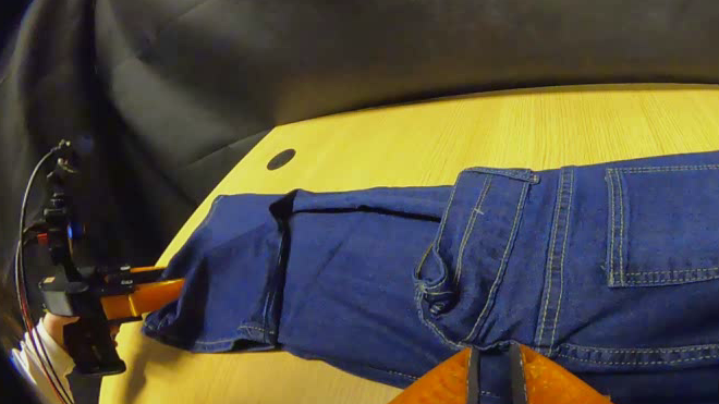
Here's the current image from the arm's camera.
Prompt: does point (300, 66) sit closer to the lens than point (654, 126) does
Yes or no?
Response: no

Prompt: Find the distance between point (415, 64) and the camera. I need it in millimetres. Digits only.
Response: 472

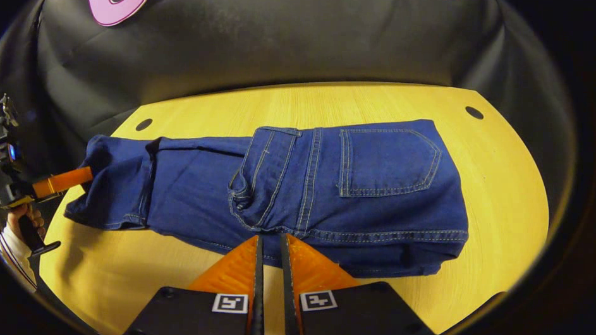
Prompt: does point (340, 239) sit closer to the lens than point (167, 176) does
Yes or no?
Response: yes

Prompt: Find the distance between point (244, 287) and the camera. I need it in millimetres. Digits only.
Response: 78

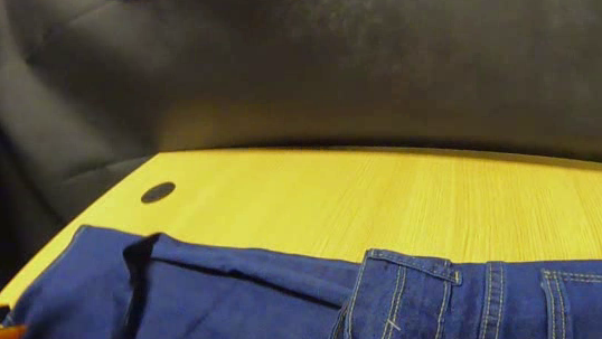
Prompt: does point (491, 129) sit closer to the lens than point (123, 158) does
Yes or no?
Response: yes

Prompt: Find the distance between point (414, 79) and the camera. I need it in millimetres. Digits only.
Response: 390

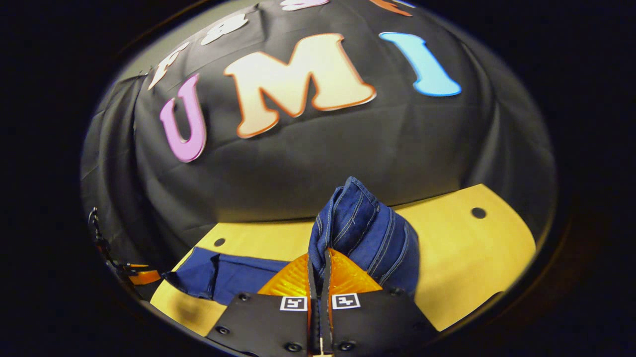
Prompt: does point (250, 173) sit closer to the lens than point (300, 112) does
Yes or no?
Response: no

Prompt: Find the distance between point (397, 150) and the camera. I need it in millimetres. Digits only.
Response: 355

